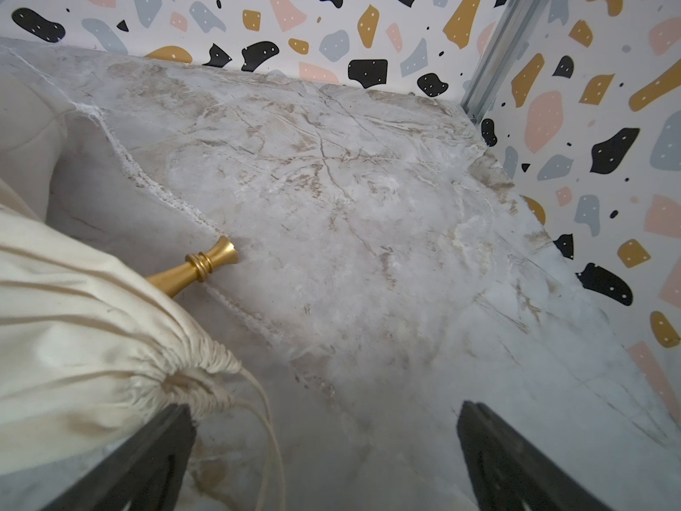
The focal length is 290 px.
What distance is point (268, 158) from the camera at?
About 26.2 centimeters.
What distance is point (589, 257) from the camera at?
About 30.6 centimeters.
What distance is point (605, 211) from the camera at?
About 29.3 centimeters.
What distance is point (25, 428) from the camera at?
About 8.5 centimeters.
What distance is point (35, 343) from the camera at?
About 9.1 centimeters.
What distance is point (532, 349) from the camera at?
About 20.0 centimeters.
